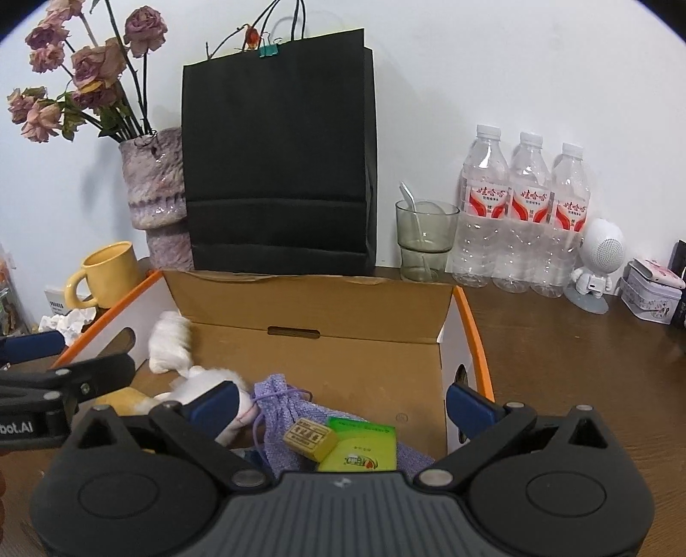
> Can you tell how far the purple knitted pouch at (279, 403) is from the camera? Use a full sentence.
The purple knitted pouch at (279, 403) appears at a camera distance of 8 in.
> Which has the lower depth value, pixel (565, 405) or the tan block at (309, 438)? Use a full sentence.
Between pixel (565, 405) and the tan block at (309, 438), the one that comes first in depth is the tan block at (309, 438).
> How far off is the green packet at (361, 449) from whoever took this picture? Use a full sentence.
Along the camera's viewing axis, the green packet at (361, 449) is 7 in out.
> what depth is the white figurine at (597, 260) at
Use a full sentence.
Seen from the camera, the white figurine at (597, 260) lies at a depth of 13 in.
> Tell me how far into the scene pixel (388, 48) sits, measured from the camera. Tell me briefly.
The camera sees pixel (388, 48) at a depth of 13 in.
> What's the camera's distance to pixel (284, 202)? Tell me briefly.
Along the camera's viewing axis, pixel (284, 202) is 14 in out.
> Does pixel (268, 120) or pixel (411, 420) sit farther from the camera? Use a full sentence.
As for pixel (268, 120) and pixel (411, 420), the farther away is pixel (268, 120).
